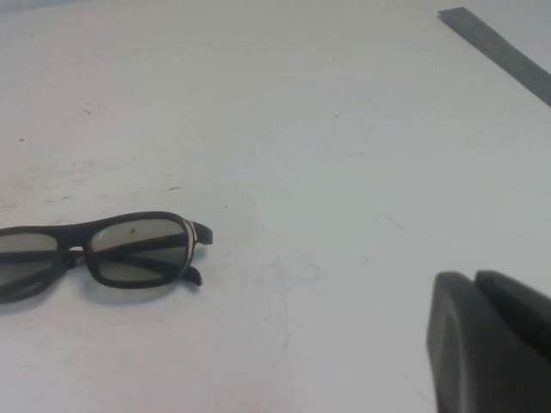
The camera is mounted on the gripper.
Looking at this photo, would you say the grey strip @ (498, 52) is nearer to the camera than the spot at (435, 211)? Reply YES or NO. NO
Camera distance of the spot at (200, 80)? 50.2 cm
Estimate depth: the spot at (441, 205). 33.9 cm
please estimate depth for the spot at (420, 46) 51.3 cm
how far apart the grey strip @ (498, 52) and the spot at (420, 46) 7.1 cm
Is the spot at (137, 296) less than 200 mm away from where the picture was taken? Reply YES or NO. NO
